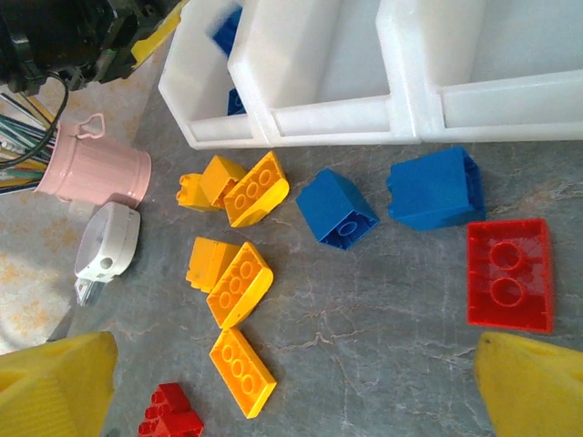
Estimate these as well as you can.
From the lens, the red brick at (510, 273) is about 6 inches away.
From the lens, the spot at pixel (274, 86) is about 10 inches away.
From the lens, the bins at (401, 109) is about 7 inches away.
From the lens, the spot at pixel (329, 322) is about 9 inches away.
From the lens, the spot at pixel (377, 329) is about 8 inches away.
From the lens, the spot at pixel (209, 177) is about 13 inches away.
